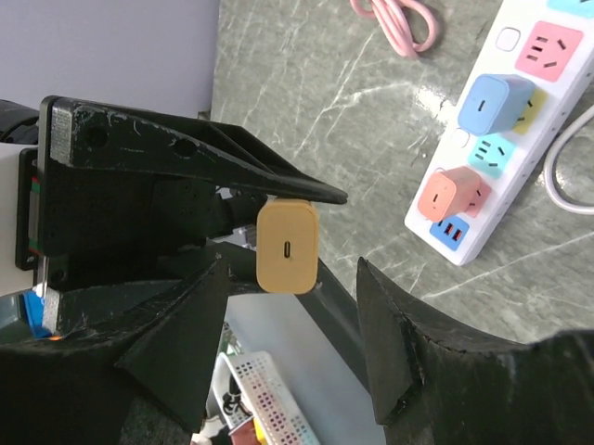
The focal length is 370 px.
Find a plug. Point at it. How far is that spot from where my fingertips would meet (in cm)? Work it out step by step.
Where the fingertips would meet: pixel (290, 265), depth ≈ 14.9 cm
Plug: pixel (497, 97), depth ≈ 25.5 cm
Ahead = object depth - fingertip depth = 25.5 - 14.9 = 10.6 cm
Right of the fingertips ≈ 14.2 cm
Down from the fingertips ≈ -10.5 cm
Distance = √(ahead² + right² + down²) = √(10.6² + 14.2² + (-10.5)²) = 20.6 cm
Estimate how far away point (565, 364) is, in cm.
3.5
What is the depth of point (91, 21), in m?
0.62
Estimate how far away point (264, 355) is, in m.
0.84
